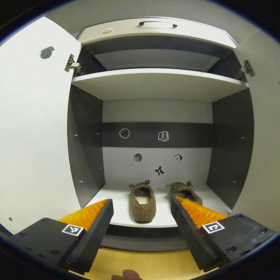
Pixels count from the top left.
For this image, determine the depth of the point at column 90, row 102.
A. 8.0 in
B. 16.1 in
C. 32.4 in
B
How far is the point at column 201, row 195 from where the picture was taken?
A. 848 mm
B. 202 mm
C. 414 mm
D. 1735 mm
C
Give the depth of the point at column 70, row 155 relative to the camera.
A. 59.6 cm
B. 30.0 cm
B
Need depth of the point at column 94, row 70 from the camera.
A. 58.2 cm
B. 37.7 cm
B
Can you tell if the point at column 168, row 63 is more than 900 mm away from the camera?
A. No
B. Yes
A
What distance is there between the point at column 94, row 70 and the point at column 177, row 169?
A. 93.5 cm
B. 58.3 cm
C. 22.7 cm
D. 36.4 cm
B
